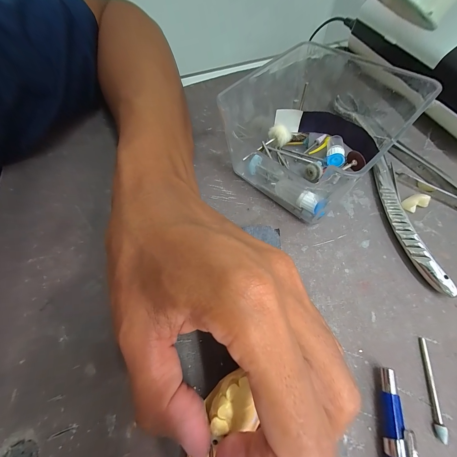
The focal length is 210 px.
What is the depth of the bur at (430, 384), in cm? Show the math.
Endpoints: (418, 337), (445, 445)
Actual size: about 5.5 cm
Apparent size = sqrt((445 - 418)^2 + (445 - 337)^2) = 111 px
Distance from the camera = focal length * actual size / apparent size = 210 * 5.5 / 111 = 10.4 cm
